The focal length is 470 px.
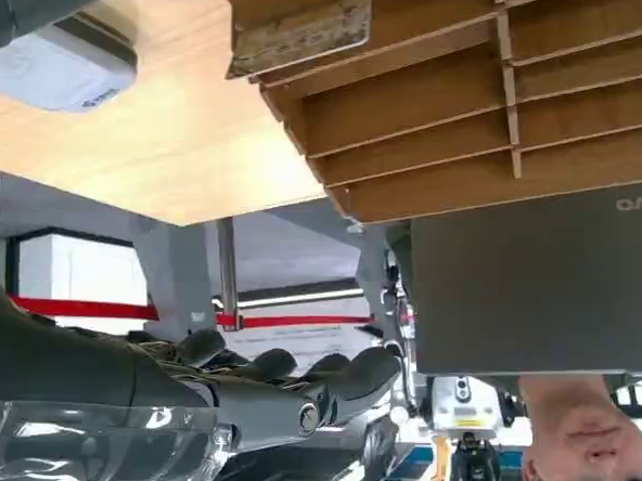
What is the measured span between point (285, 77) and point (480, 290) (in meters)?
0.23

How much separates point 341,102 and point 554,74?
0.10 metres

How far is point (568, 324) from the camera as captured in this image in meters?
0.34

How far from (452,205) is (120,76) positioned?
23.2 centimetres

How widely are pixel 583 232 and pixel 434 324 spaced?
12.5cm

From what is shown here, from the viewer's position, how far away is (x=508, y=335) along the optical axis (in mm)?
342

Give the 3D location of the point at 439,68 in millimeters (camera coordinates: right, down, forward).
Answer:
(58, -85, 240)

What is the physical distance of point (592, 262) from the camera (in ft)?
1.13

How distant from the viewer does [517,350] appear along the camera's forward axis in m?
0.34

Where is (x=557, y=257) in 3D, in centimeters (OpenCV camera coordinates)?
(16.9, 1.2, 35.1)

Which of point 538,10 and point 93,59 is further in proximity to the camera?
point 93,59

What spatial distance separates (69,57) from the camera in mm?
282

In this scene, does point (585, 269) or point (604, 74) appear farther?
point (585, 269)

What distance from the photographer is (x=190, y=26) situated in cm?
31.5

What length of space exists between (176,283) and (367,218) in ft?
4.46

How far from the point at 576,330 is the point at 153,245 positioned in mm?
1461

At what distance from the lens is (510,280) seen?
354 millimetres

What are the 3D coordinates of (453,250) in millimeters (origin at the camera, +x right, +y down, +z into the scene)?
(101, 8, 371)

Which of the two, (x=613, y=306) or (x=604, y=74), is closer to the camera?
(x=604, y=74)

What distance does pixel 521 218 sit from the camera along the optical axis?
366 millimetres

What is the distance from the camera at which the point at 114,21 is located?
11.75 inches
